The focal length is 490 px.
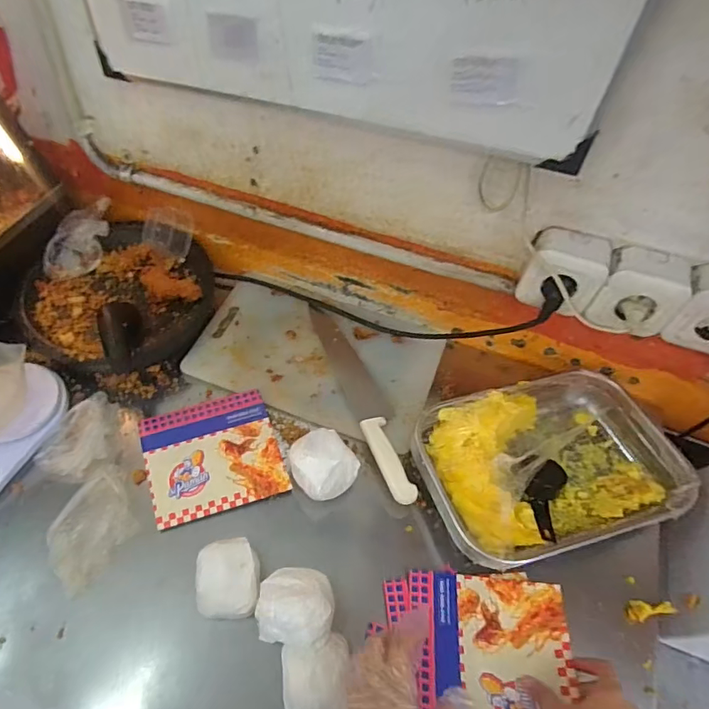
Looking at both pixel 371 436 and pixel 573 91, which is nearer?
pixel 573 91

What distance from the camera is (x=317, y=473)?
572 millimetres

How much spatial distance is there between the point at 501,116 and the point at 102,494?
0.611 metres

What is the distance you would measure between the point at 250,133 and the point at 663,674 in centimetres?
86.0

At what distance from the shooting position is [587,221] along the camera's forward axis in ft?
2.036

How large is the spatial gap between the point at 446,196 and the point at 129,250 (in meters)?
0.514

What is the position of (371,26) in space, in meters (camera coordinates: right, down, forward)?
(0.010, -0.316, 0.523)

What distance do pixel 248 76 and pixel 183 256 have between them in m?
0.303

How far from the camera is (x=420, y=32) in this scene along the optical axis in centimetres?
51.2

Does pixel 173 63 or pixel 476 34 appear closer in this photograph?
pixel 476 34

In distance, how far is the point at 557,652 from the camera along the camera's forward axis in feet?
1.644

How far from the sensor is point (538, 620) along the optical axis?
1.713ft

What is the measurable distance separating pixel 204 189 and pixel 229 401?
0.329m

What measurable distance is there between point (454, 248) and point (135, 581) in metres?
0.584

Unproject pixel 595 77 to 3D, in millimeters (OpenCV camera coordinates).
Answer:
(201, -235, 488)

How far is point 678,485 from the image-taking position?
2.055 ft

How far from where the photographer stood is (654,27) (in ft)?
1.624

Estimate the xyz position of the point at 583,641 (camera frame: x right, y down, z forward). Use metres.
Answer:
(0.243, 0.315, 0.538)

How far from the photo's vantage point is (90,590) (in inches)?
19.59

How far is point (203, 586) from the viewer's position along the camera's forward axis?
0.490 m

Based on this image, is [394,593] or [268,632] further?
[394,593]
